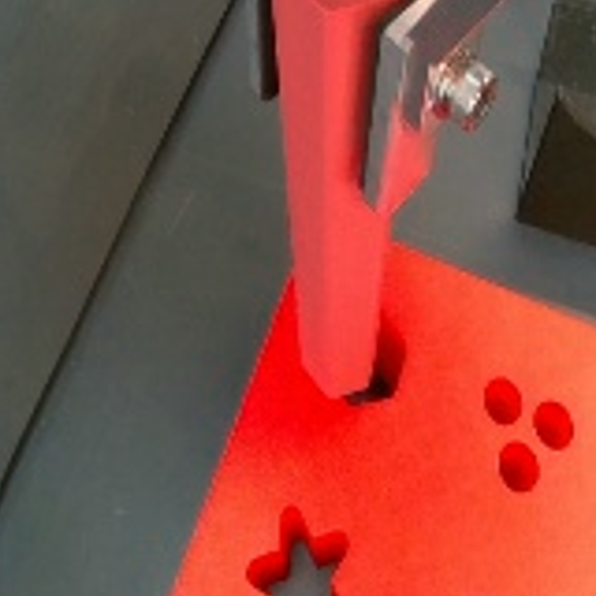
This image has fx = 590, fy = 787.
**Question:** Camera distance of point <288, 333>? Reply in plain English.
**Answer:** The estimated depth of point <288, 333> from the camera is 0.253 meters.

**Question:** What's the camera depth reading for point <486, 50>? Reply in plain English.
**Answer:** The camera is separated from point <486, 50> by 0.370 meters.

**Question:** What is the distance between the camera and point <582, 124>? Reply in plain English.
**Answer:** In this image, the depth of point <582, 124> is roughly 0.265 meters.

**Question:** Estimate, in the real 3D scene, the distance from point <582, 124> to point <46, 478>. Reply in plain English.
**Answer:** A string stretched from point <582, 124> to point <46, 478> would measure 0.285 meters.

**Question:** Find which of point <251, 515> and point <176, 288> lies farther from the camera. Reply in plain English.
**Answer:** Seen from the camera, of point <251, 515> and point <176, 288> the further one is point <176, 288>.

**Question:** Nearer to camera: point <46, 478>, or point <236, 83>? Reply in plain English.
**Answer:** Depth-wise, of point <46, 478> and point <236, 83>, the nearer is point <46, 478>.

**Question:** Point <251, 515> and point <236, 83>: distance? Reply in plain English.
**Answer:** The distance of point <251, 515> from point <236, 83> is about 0.222 meters.

